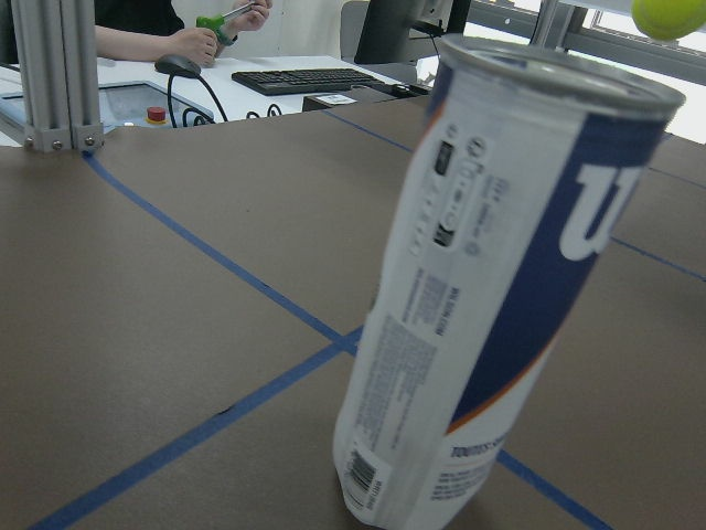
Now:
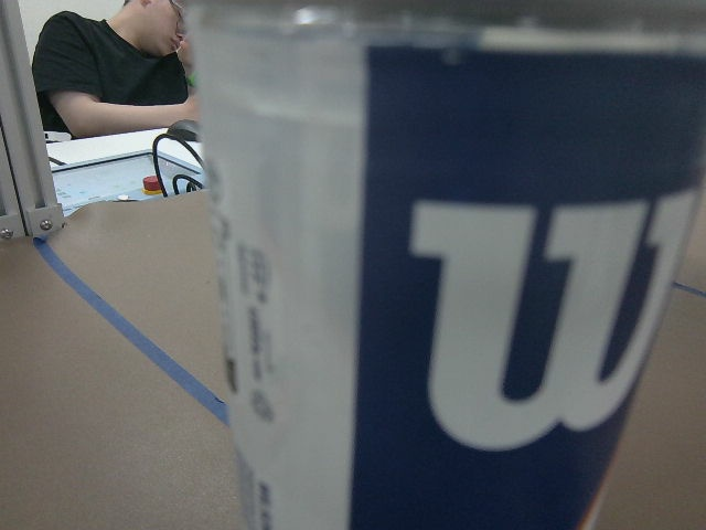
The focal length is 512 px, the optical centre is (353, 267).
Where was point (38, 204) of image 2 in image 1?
[84, 122]
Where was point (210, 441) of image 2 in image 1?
[264, 311]
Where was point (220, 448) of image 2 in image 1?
[272, 316]
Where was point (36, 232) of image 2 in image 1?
[82, 146]
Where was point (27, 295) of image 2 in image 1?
[89, 198]
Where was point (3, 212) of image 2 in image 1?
[56, 126]
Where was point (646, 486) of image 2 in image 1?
[568, 360]
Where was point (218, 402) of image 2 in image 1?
[265, 287]
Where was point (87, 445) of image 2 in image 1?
[173, 306]
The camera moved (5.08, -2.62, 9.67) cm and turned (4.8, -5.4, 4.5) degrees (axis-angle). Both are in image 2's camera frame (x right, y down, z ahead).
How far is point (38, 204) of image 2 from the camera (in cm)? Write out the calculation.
Same point in image 1: (84, 122)
Lens distortion: small
Without the rotation = (84, 122) rotated by (-4.8, 5.4, -4.5) degrees = (139, 191)
Disparity in x = 139 - 38 = 101 px
Pixels from centre = 139 - 353 = -214 px
Depth = (focal length · move right - pixels from centre · move ahead) / disparity = (512 · 5.08 - (-214) · 9.67) / 101 = (2600.96 - (-2069.38)) / 101 = 4670.34 / 101 = 46.2 cm
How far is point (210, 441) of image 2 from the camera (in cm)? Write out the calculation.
Same point in image 1: (264, 311)
Lens distortion: small
Without the rotation = (264, 311) rotated by (-4.8, 5.4, -4.5) degrees = (318, 359)
Disparity in x = 318 - 210 = 108 px
Pixels from centre = 318 - 353 = -35 px
Depth = (focal length · move right - pixels from centre · move ahead) / disparity = (512 · 5.08 - (-35) · 9.67) / 108 = (2600.96 - (-338.45)) / 108 = 2939.41 / 108 = 27.2 cm
